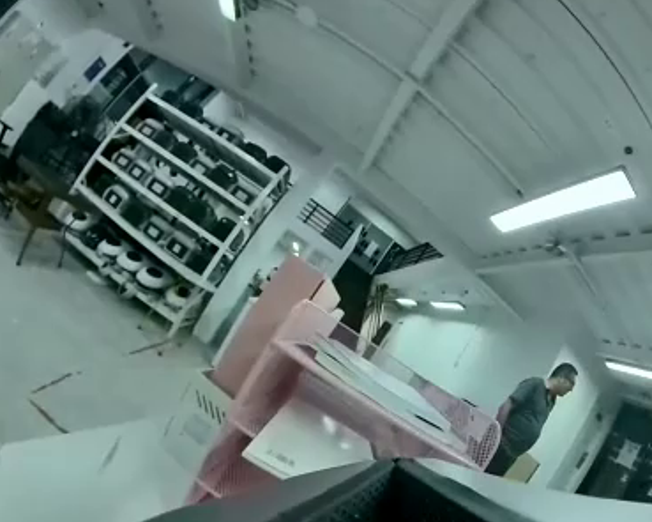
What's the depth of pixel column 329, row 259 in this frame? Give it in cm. 495.4 centimetres
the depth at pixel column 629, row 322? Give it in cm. 178.9 centimetres
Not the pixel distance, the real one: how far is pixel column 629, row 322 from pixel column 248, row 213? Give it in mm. 4441 millimetres
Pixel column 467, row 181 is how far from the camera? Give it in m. 2.500 metres
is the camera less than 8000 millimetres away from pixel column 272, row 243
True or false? true
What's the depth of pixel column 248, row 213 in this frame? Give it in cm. 274.5 centimetres
